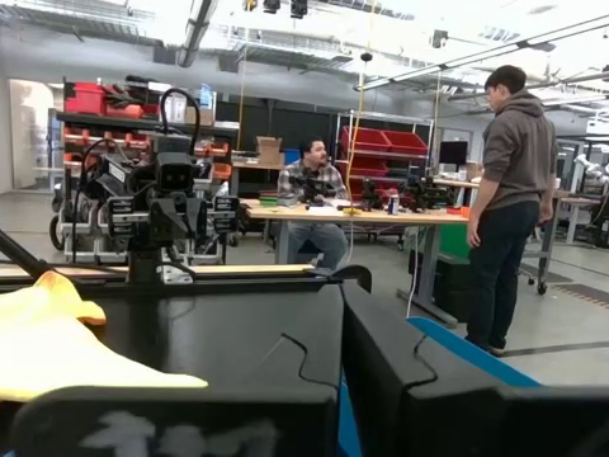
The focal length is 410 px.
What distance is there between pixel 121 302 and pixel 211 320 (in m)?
0.160

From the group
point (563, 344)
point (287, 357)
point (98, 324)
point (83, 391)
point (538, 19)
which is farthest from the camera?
point (538, 19)

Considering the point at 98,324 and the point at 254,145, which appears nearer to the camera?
the point at 98,324

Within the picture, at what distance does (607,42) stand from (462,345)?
18.987 ft

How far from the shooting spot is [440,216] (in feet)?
8.542

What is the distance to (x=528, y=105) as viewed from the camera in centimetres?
203.1

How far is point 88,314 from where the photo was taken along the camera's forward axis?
553 mm

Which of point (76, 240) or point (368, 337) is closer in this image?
point (368, 337)

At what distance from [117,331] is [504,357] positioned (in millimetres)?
2393

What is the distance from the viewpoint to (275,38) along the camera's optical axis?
4.910m

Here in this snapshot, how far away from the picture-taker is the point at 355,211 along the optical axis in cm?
251.4

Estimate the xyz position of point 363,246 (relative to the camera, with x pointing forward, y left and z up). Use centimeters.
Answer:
(456.5, -65.0, -20.3)

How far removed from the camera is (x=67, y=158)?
2050 mm

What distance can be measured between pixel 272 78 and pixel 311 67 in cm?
51.0

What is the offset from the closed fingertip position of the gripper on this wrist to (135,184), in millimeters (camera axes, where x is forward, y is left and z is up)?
(547, 281, 89)

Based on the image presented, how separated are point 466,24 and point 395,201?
2862 mm

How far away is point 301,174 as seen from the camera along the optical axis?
9.657ft

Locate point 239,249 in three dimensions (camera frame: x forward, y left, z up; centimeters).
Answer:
(383.8, 61.0, -19.5)

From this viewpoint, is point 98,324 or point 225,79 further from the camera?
point 225,79

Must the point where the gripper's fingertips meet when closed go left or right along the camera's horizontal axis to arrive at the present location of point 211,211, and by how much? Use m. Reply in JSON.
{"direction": "left", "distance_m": 0.150}

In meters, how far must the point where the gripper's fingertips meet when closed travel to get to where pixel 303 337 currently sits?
0.036

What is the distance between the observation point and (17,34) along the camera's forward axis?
4.863 meters

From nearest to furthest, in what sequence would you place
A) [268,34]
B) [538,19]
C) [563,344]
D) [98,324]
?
[98,324], [563,344], [538,19], [268,34]

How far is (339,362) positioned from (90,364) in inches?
18.24

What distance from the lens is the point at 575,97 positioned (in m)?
5.269

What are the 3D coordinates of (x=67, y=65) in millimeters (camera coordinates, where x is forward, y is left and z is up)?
(4997, 2916, 2009)

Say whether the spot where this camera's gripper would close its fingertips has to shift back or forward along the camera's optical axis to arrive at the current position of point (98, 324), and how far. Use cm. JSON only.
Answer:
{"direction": "forward", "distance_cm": 46.1}
